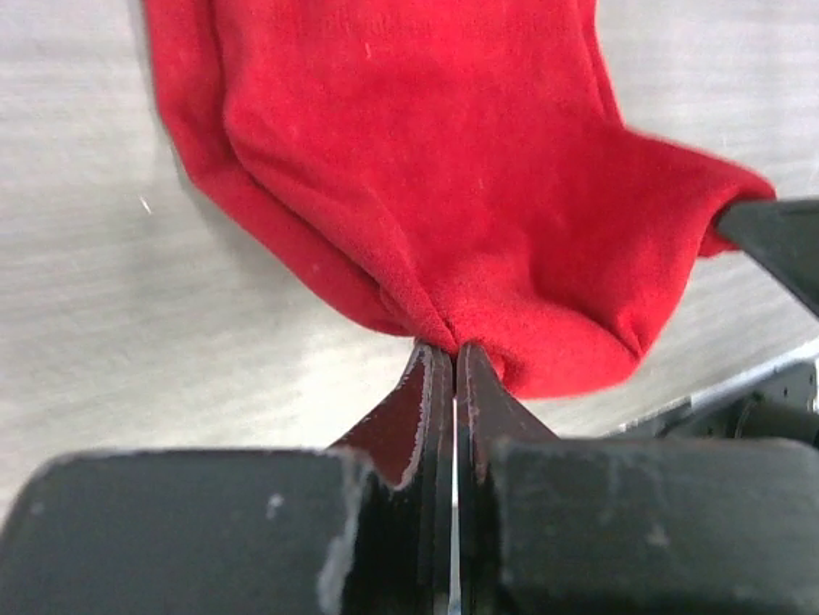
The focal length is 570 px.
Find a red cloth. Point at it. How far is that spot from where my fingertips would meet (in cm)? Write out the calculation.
Where the fingertips would meet: at (452, 360), depth ≈ 14.9 cm
Red cloth: at (395, 106), depth ≈ 25.5 cm
Forward = object depth - fingertip depth = 25.5 - 14.9 = 10.6 cm
Right of the fingertips ≈ -2.8 cm
Down from the fingertips ≈ -10.1 cm
Total distance = sqrt(forward^2 + right^2 + down^2) = sqrt(10.6^2 + (-2.8)^2 + (-10.1)^2) = 14.9 cm
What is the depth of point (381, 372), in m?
0.276
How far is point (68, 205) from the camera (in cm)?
20.4
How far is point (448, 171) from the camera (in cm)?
26.6
